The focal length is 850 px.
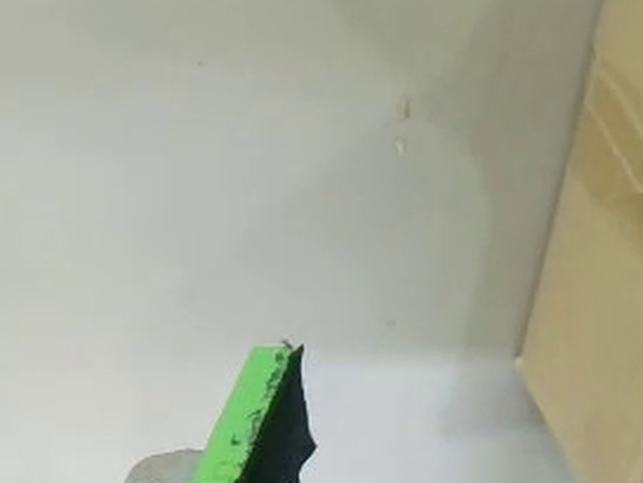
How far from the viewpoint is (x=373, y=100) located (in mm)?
293

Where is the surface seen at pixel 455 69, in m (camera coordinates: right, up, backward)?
(0.046, 0.060, -0.291)

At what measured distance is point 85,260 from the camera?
307mm

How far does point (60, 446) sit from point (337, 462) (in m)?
0.122

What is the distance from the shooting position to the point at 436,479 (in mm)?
390

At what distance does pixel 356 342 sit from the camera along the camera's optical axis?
34.3 centimetres

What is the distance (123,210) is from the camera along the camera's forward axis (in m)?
0.300

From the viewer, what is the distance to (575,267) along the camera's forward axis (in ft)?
0.982

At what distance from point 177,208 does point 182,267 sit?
0.080 ft

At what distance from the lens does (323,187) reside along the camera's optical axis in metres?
0.307

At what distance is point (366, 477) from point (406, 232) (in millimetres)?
127

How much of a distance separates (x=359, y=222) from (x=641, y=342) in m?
0.115

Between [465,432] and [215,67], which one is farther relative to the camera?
[465,432]

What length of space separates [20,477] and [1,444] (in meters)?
0.020

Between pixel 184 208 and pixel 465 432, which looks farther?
pixel 465 432

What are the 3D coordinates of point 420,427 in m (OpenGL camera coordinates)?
(0.042, -0.083, -0.371)

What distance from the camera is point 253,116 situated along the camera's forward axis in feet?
0.950

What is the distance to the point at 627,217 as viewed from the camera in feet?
0.851

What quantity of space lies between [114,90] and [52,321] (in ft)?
0.313

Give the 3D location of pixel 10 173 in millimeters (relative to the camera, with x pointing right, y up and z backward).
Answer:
(-110, 22, -287)
